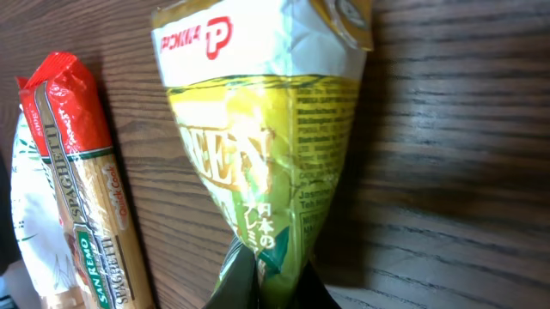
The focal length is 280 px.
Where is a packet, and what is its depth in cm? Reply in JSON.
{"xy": [58, 93], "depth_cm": 18.1}
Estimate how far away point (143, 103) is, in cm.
17.7
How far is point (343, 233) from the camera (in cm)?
11.5
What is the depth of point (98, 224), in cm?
20.2
